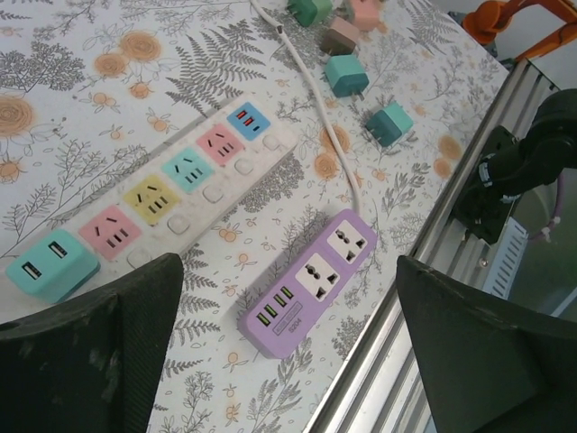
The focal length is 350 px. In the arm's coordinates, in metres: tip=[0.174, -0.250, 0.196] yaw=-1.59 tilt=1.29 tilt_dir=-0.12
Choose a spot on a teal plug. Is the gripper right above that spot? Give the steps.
Teal plug: at (345, 72)
Spot straight below the gripper: (220, 315)
Error right in the picture ≈ 0.124 m
Error up in the picture ≈ 0.289 m
Picture right, in the arm's axes = (cos(yaw), sin(yaw)) = (cos(-1.59), sin(-1.59)) = (-0.019, -1.000)
Picture up, in the arm's axes = (-sin(yaw), cos(yaw)) = (1.000, -0.019)
Move = error right × picture right + error up × picture up = 0.124 × (-0.019, -1.000) + 0.289 × (1.000, -0.019) = (0.287, -0.129) m
New position = tip + move = (0.174, -0.250) + (0.287, -0.129) = (0.461, -0.379) m
Length of the move = √(0.287² + (-0.129)²) = 0.315 m
Lined up (within 0.02 m)? 0.315 ≥ 0.02, so no
